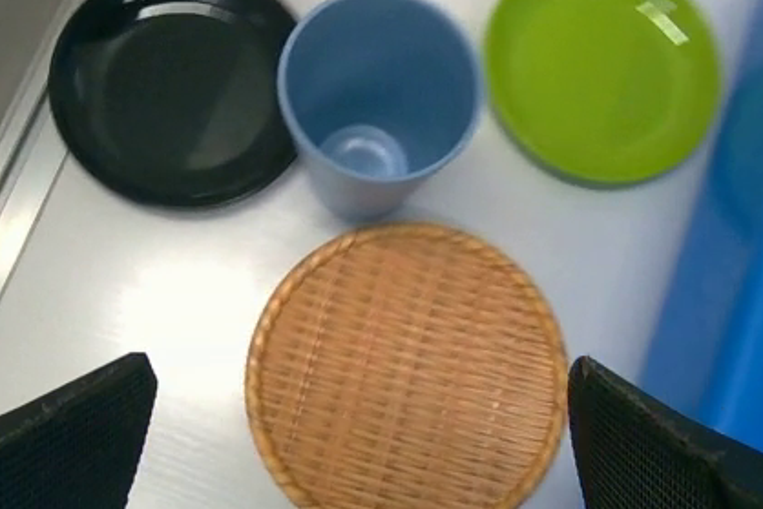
<question>Does the TCP fall short of the lime-green plate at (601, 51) after 40 cm along its heading? Return a boolean.</question>
<answer>False</answer>
<question>Does the TCP fall short of the slate-blue plastic cup after 13 cm along its heading? Return a boolean.</question>
<answer>True</answer>
<question>Side offset from my fingertips to the lime-green plate?</question>
<answer>13.8 cm to the right.</answer>
